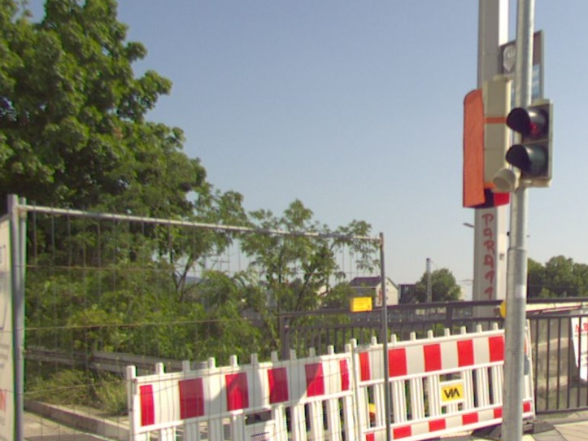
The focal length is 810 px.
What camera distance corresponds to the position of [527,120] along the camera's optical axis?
601 centimetres

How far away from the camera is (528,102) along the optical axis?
6.06 m

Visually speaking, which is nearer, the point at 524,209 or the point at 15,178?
the point at 524,209

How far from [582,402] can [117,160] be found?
15855 mm

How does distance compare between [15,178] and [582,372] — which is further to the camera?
[15,178]

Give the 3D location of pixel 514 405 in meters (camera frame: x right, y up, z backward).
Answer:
(1.65, -1.34, -5.83)

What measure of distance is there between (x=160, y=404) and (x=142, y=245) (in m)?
9.52

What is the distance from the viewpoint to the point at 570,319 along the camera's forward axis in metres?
10.0

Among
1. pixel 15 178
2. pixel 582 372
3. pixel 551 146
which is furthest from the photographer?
pixel 15 178

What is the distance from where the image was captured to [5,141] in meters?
21.2

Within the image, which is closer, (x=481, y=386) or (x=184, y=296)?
(x=481, y=386)

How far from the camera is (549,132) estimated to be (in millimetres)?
5824

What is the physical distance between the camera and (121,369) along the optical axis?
4.65 meters

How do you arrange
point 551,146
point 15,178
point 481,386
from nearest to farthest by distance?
1. point 551,146
2. point 481,386
3. point 15,178

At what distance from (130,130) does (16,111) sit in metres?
2.97

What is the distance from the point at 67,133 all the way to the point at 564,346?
14.3 metres

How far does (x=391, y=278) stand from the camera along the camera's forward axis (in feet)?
22.6

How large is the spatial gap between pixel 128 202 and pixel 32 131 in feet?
15.0

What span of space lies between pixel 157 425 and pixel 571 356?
5.39 meters

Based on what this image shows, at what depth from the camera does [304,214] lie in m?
17.0

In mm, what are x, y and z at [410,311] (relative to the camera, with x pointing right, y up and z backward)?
(1254, -945, -8589)

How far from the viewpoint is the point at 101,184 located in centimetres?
2510

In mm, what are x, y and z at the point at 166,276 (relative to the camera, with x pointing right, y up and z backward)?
(-2493, -1111, -16650)
